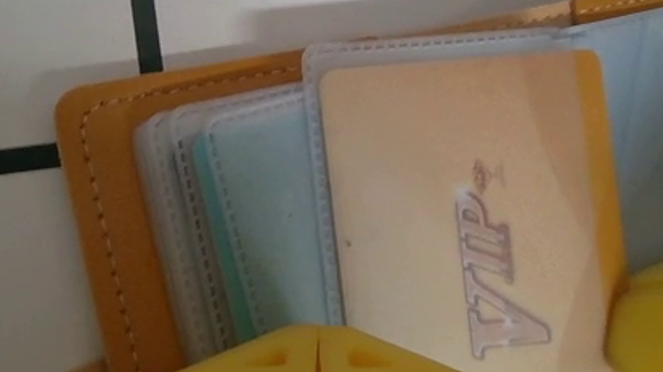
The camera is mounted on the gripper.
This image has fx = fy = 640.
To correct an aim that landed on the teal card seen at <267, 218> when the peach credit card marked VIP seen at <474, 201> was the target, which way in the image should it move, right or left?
Right.
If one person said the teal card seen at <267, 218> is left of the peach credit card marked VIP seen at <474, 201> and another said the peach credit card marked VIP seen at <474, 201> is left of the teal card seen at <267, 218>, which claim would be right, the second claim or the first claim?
The first claim.
